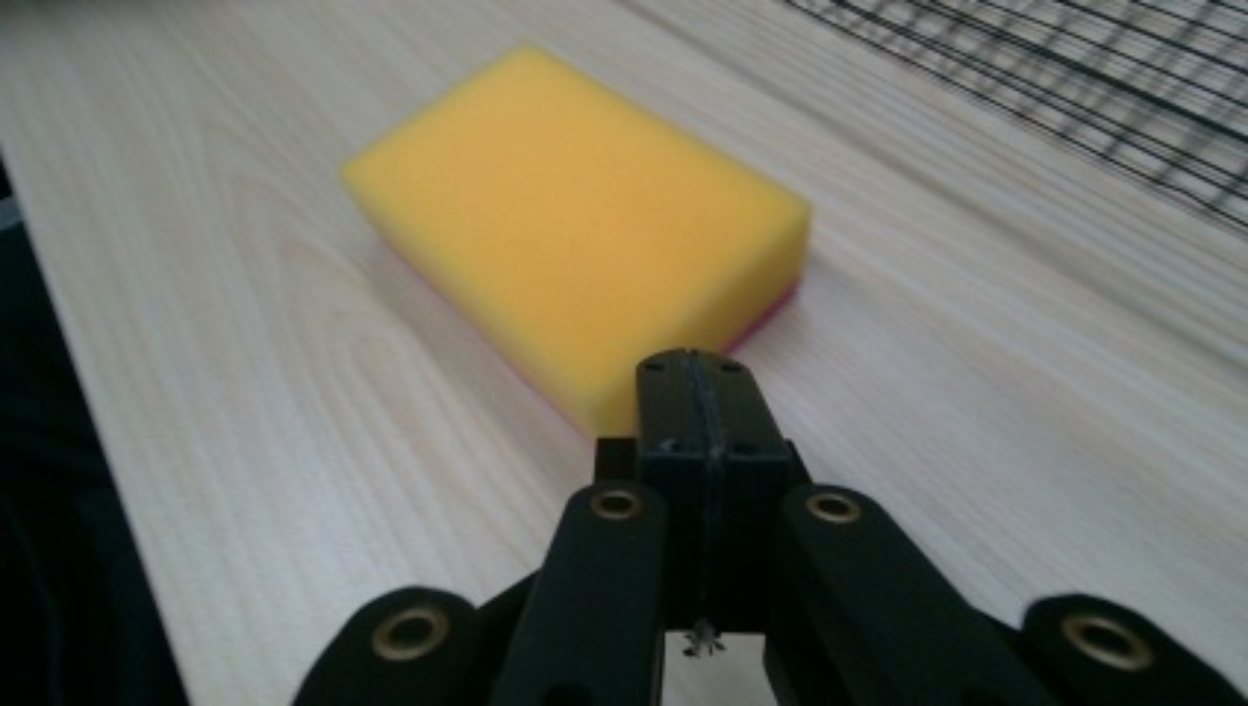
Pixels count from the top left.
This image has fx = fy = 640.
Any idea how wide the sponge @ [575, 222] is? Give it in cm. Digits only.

6.8

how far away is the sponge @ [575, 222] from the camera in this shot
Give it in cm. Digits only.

14.8

